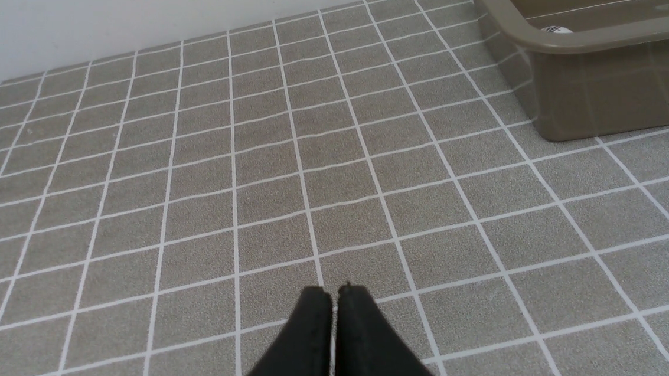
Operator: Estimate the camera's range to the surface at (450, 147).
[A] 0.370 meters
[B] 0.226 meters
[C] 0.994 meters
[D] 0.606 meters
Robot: A
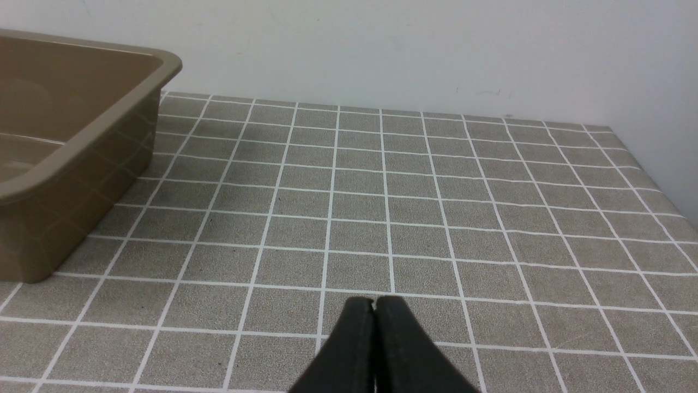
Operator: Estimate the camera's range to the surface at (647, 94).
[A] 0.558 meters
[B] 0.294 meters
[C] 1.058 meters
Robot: A
